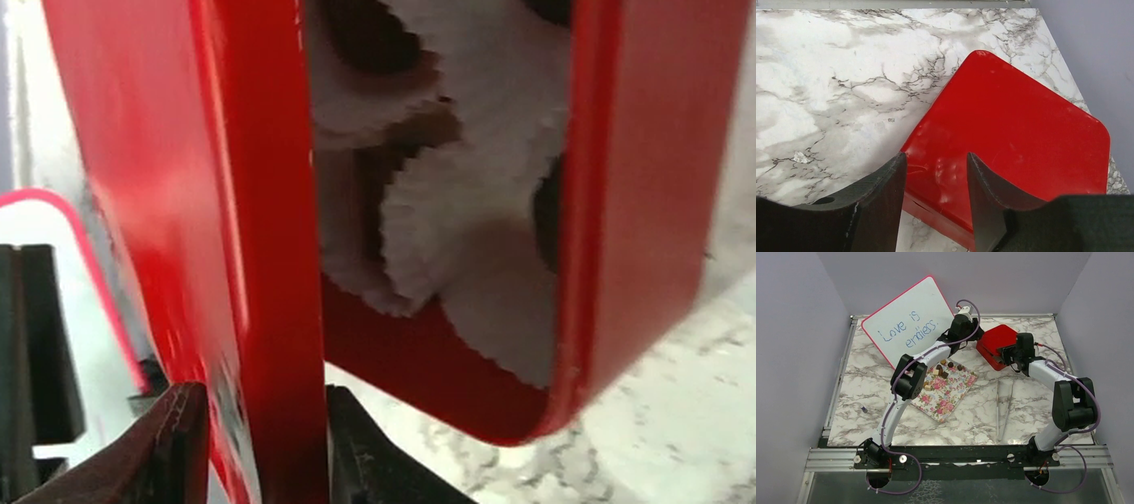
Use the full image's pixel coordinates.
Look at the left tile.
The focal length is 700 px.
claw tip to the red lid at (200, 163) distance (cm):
6.0
